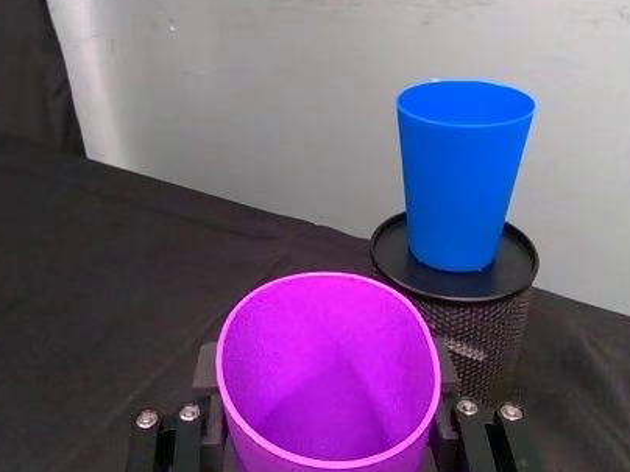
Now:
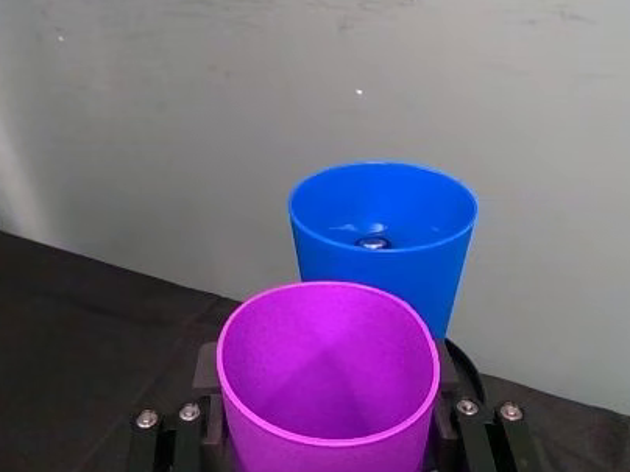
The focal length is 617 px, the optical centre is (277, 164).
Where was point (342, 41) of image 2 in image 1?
[424, 35]
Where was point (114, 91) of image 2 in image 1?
[215, 76]
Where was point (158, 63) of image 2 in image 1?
[257, 51]
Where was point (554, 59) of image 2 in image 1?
[614, 55]
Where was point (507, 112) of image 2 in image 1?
[569, 102]
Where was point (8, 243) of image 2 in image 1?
[137, 179]
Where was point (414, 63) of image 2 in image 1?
[487, 55]
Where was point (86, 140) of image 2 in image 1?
[184, 121]
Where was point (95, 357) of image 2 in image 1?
[216, 257]
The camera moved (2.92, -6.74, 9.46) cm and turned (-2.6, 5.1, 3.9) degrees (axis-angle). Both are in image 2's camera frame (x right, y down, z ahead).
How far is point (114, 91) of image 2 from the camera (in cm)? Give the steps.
Same point in image 1: (215, 76)
Lens distortion: small
With the camera's turn undone = (215, 76) rotated by (2.6, -5.1, -3.9) degrees = (151, 52)
Shift in y = 52 − 91 = -39 px
Pixels from centre = 52 − 164 = -112 px
Depth = (focal length × move down − pixels from centre × move ahead) ÷ shift = (617 × (-6.74) − (-112) × 9.46) ÷ (-39) = (-4158.58 − (-1059.52)) ÷ (-39) = -3099.06 ÷ (-39) = 79.5 cm
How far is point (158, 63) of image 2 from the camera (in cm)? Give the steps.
Same point in image 1: (257, 51)
Lens distortion: small
With the camera's turn undone = (257, 51) rotated by (2.6, -5.1, -3.9) degrees = (193, 24)
Shift in y = 24 − 63 = -39 px
Pixels from centre = 24 − 164 = -140 px
Depth = (focal length × move down − pixels from centre × move ahead) ÷ shift = (617 × (-6.74) − (-140) × 9.46) ÷ (-39) = (-4158.58 − (-1324.4)) ÷ (-39) = -2834.18 ÷ (-39) = 72.7 cm
